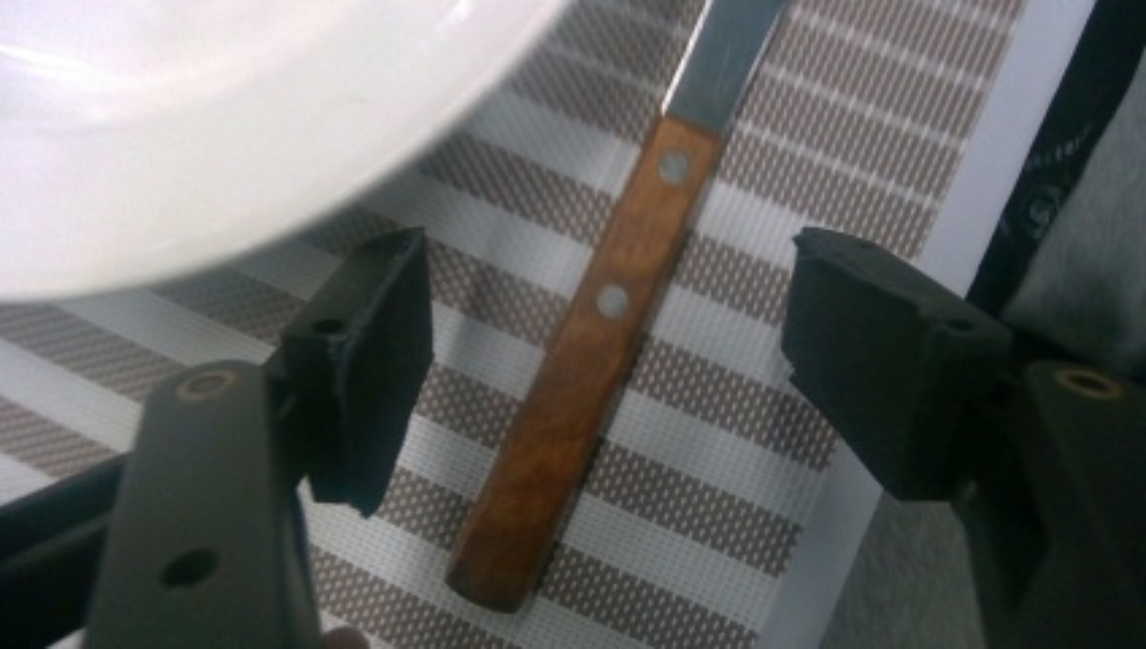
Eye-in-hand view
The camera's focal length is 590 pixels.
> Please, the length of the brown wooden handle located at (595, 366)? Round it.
10 centimetres
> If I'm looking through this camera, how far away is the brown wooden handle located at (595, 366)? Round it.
11 centimetres
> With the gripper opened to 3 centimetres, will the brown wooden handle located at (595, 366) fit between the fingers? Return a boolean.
true
